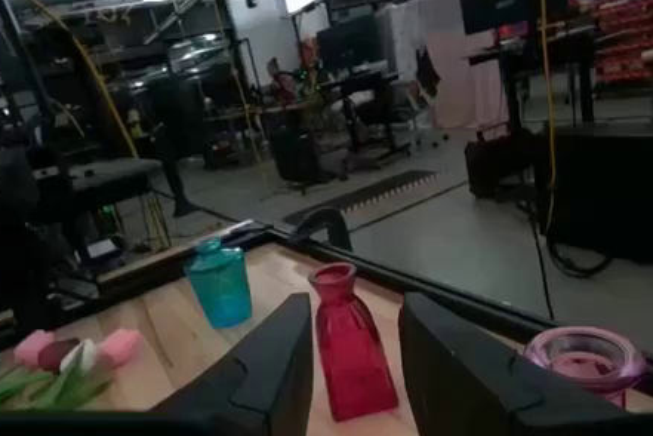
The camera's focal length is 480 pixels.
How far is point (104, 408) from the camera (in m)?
0.45
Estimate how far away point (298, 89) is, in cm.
524.8
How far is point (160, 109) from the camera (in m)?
5.24
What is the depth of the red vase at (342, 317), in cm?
35.8
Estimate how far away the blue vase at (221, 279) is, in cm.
55.1
